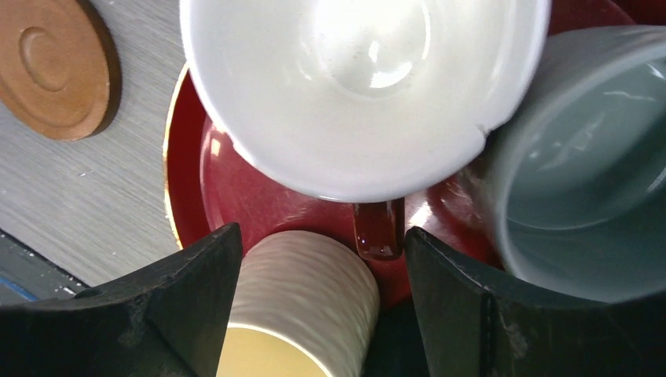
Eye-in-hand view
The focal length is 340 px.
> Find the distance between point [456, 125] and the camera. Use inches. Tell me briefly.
Along the camera's viewing axis, point [456, 125] is 4.5in out.
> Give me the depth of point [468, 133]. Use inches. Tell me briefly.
Along the camera's viewing axis, point [468, 133] is 4.4in out.
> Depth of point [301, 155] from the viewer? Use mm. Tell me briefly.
The camera sees point [301, 155] at a depth of 125mm.
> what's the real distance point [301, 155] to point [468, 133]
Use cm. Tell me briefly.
As the crow flies, point [301, 155] to point [468, 133] is 5.8cm.
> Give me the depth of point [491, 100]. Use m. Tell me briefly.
From where the picture was taken, point [491, 100] is about 0.108m away.
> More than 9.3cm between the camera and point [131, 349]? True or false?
False
